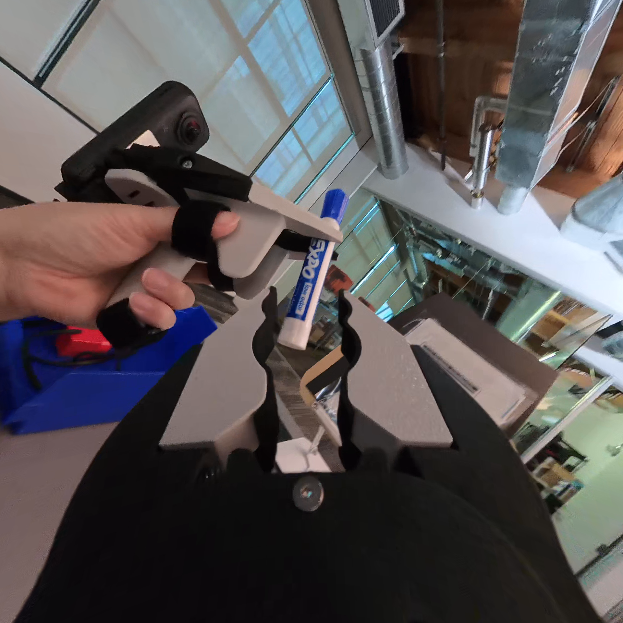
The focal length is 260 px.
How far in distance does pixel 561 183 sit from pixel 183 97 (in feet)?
11.615

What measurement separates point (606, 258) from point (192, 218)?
10.639 feet

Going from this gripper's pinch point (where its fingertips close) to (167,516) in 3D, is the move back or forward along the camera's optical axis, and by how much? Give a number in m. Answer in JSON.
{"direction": "back", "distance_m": 0.106}

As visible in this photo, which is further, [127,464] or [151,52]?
[151,52]

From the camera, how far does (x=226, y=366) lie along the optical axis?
84 millimetres

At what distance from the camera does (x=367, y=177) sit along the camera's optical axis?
3.382 meters

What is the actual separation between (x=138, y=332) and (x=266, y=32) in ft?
10.609

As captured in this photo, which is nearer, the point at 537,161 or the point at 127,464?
the point at 127,464

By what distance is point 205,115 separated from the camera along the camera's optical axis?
2.367 m

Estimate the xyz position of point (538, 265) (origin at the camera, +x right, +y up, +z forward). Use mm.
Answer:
(2056, 412, 2365)

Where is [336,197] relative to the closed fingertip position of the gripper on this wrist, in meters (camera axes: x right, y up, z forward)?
(0.020, 0.068, 0.033)

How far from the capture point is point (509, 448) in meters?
0.062

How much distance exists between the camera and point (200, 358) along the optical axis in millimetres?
88

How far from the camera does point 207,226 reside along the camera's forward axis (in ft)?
0.488

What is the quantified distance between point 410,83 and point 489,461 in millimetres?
4056

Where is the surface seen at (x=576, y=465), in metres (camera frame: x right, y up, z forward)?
(4.097, -2.389, 4.047)

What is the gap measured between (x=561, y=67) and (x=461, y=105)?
1668 mm

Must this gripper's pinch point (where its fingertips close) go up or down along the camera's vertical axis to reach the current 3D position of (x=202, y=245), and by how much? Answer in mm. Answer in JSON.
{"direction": "up", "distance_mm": 25}

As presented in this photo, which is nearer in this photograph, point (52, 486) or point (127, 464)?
point (127, 464)

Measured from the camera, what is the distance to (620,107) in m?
1.914

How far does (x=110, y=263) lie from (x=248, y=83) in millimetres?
3119

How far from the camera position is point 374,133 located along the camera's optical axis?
2818 mm

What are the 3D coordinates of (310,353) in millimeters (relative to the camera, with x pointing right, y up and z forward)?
(-26, -748, 4650)

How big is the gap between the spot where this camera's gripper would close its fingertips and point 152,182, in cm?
11.5

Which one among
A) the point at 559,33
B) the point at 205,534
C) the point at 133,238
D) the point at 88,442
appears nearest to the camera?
the point at 205,534

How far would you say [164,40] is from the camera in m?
1.941

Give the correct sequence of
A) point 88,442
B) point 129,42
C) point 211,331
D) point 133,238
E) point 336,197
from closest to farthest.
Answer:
1. point 133,238
2. point 336,197
3. point 88,442
4. point 211,331
5. point 129,42
